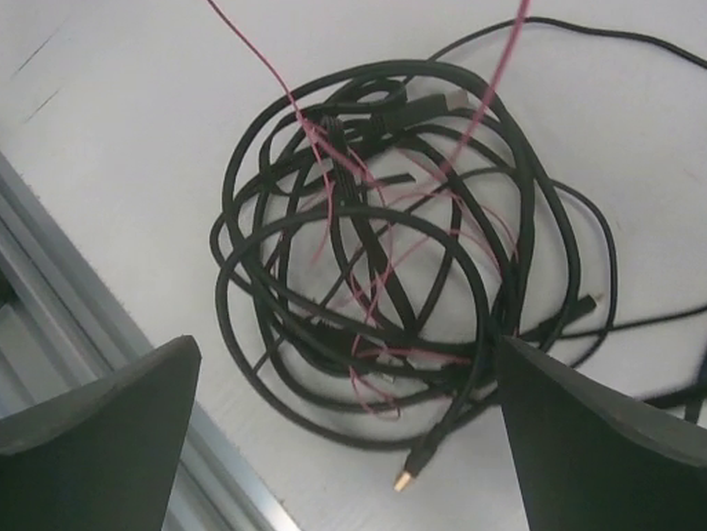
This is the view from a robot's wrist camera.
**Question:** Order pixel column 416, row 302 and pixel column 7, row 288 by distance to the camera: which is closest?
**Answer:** pixel column 416, row 302

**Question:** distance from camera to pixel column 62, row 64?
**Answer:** 0.385m

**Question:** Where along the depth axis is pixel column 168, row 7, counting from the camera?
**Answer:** 0.377m

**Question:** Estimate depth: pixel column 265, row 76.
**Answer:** 0.344m

